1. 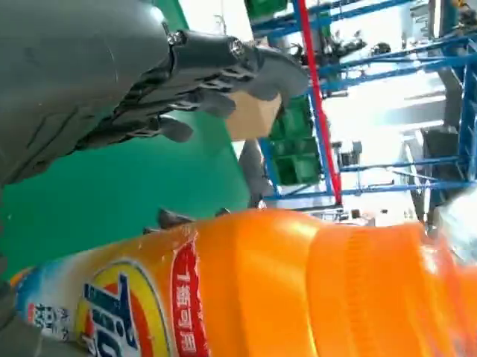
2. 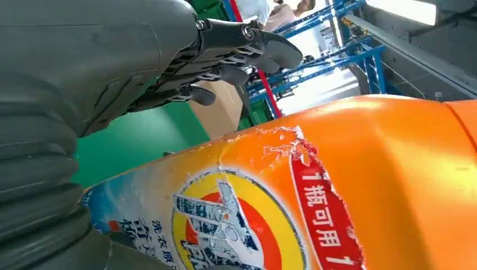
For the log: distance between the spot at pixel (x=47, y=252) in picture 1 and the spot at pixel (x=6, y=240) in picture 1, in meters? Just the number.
0.051
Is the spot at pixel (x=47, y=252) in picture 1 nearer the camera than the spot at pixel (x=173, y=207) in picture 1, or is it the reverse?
spot at pixel (x=47, y=252) in picture 1
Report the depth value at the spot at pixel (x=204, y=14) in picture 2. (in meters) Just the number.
2.335
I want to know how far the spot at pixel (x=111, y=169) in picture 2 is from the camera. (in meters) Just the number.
0.463
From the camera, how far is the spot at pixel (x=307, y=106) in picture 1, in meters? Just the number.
2.882
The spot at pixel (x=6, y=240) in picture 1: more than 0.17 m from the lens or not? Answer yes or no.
yes
